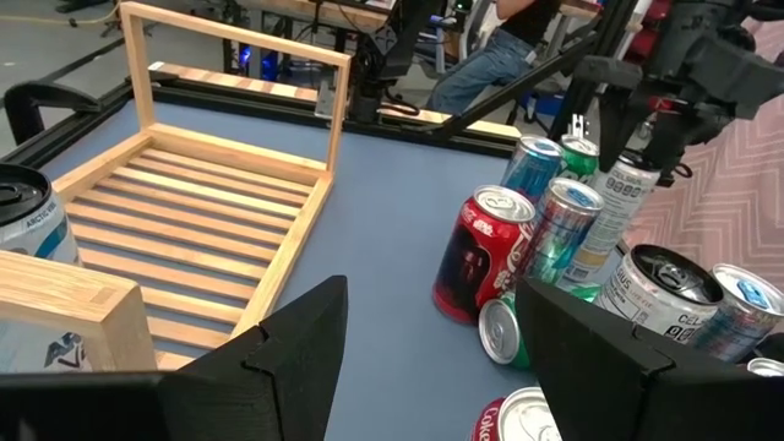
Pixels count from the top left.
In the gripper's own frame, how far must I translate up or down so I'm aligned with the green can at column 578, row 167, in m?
down 0.045 metres
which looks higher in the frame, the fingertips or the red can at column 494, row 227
the red can at column 494, row 227
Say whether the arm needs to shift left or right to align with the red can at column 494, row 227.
right
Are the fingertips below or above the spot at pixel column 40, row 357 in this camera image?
above
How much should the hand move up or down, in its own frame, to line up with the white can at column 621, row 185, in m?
down 0.046 metres
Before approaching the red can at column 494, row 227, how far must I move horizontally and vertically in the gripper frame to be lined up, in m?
right 0.070 metres; down 0.058 metres
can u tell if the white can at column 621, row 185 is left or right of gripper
right
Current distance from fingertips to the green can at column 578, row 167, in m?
~0.438 metres
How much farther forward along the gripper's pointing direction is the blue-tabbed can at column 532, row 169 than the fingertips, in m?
~0.317 metres
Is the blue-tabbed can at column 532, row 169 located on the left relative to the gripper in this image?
no
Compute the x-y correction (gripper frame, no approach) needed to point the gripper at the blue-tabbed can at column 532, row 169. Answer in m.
right 0.133 metres; down 0.034 metres
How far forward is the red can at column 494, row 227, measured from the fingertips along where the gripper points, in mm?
~208 millimetres
